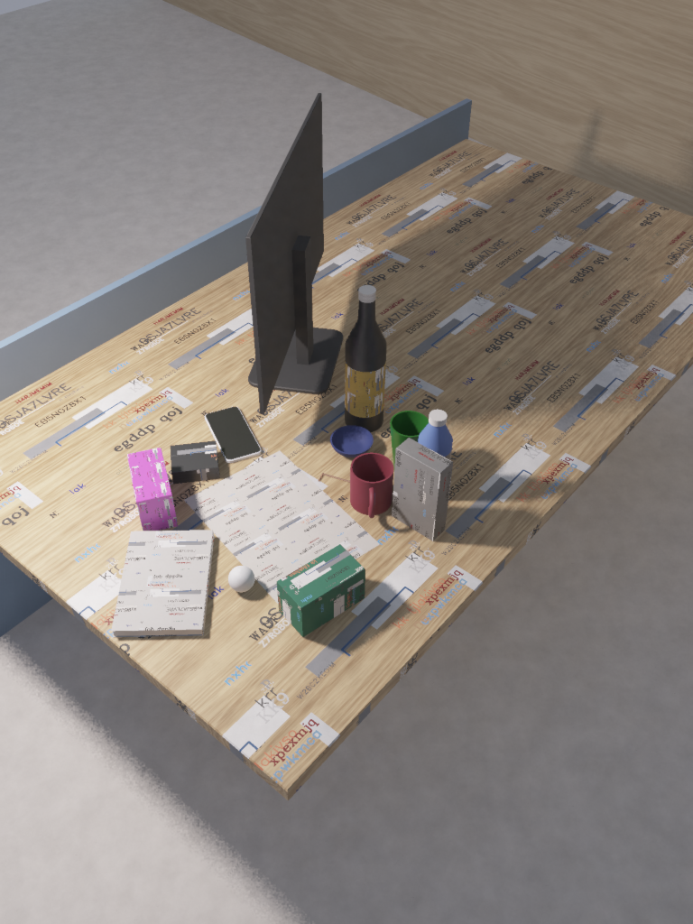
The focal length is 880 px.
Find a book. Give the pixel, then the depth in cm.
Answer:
(164, 584), 141.9 cm

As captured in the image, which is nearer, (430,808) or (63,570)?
(63,570)

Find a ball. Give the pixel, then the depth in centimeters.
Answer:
[241,578], 140.1 centimeters

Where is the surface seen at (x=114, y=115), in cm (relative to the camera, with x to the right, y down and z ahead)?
(-112.7, -168.3, 426.5)

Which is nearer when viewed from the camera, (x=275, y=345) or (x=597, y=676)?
(x=275, y=345)

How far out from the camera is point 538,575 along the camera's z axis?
7.328ft

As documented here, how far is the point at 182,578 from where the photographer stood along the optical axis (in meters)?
1.427

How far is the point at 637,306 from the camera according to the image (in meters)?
2.028

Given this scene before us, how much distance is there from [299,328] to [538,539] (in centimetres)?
93.5

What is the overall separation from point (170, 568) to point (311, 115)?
908mm

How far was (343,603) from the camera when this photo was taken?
138.5cm

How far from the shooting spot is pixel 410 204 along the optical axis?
7.785ft

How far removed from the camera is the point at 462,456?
5.458ft

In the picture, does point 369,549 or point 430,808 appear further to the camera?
point 430,808

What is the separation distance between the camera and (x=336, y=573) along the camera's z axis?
1361 millimetres

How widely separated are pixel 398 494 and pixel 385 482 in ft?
0.097

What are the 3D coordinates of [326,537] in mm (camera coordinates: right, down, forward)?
(-35, 130, 1515)

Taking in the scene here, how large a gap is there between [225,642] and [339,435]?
19.48 inches

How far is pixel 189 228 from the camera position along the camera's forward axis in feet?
11.420
